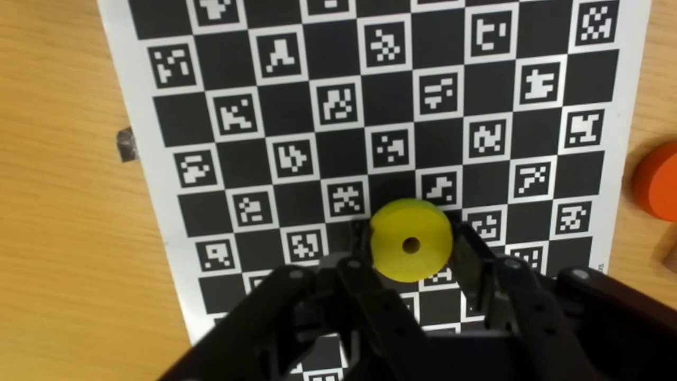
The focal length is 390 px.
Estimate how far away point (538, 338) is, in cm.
8.5
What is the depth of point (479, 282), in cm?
13.5
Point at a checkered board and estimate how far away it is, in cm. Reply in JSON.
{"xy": [344, 152], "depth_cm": 15.7}
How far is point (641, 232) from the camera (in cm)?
18.2
